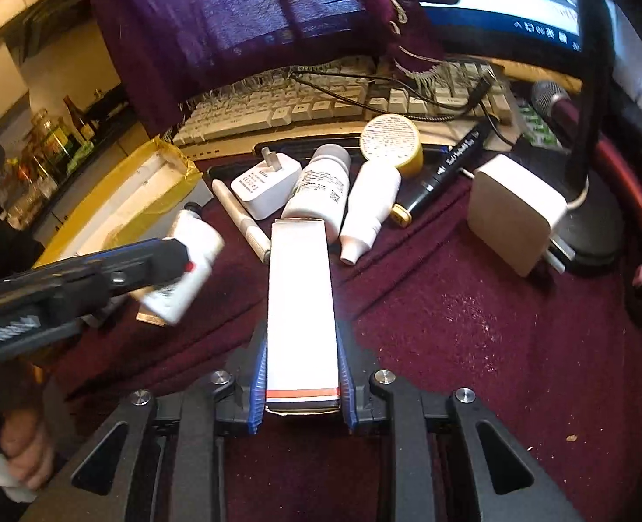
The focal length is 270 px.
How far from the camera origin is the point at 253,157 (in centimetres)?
26.1

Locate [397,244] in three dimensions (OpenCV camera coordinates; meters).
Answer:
(0.044, -0.009, 0.151)

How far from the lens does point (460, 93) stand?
0.188 metres

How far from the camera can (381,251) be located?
151 millimetres

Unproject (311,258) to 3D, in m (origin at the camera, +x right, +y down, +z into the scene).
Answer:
(-0.004, -0.001, 0.123)

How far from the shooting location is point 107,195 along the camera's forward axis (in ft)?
0.963

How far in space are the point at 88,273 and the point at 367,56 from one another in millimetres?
339

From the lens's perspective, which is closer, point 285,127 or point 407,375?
point 407,375

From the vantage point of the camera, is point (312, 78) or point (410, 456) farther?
point (312, 78)

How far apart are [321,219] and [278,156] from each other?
0.293 feet

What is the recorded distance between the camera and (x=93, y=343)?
17.2cm

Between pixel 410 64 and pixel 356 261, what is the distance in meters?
0.205

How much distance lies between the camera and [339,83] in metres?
0.249

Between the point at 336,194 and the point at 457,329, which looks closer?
the point at 457,329

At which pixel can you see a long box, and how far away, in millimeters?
(301,314), 105 millimeters

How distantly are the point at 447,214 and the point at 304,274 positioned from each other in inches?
3.87

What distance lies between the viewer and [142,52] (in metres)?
0.254

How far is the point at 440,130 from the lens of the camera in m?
0.197
